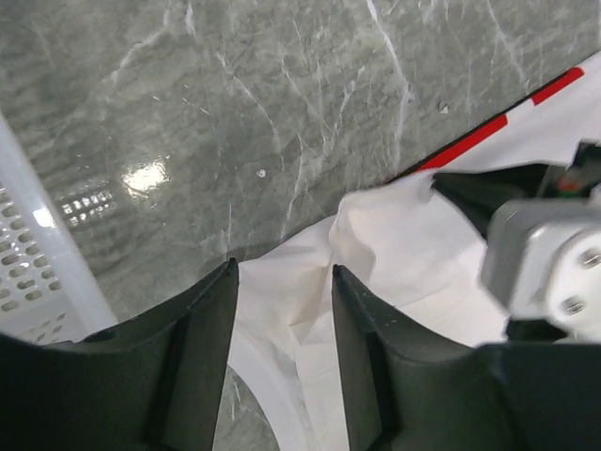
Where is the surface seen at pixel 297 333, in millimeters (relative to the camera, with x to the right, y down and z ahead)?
(-2, 91, 320)

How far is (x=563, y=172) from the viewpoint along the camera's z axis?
198 millimetres

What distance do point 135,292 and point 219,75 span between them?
174mm

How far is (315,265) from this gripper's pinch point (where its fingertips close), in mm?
165

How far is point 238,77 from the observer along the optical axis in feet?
0.903

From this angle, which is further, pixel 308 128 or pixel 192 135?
pixel 308 128

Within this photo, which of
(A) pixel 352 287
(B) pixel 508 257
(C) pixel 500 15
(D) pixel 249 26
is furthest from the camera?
(C) pixel 500 15

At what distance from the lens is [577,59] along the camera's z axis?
365 mm

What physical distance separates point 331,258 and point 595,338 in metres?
0.196

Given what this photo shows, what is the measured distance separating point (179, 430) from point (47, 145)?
9.45 inches

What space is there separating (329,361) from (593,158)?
24.8cm

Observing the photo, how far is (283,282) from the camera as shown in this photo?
0.308 metres

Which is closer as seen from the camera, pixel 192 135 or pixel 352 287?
pixel 352 287

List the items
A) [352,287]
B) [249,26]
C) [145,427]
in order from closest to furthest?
[145,427] < [352,287] < [249,26]

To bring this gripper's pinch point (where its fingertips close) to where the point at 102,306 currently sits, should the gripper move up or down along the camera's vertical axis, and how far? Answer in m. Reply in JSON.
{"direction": "down", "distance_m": 0.020}

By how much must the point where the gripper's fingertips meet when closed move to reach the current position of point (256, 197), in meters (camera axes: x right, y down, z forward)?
(-0.028, -0.042, 0.143)

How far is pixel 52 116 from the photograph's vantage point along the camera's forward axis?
24.4cm

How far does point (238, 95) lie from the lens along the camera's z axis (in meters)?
0.277

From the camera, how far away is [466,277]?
1.152 feet

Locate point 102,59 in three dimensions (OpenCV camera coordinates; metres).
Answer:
(-0.134, -0.114, 0.248)

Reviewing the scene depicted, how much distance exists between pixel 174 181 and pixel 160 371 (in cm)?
22.3

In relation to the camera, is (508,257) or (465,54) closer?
(508,257)

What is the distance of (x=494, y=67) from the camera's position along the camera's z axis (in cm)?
33.9

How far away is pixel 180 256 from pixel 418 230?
0.666 ft

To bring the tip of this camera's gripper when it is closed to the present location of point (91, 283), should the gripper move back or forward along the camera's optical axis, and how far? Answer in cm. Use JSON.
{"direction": "forward", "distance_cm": 2.4}

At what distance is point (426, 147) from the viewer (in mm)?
331

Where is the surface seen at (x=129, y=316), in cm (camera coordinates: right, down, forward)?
(-12.9, 6.7, 27.7)
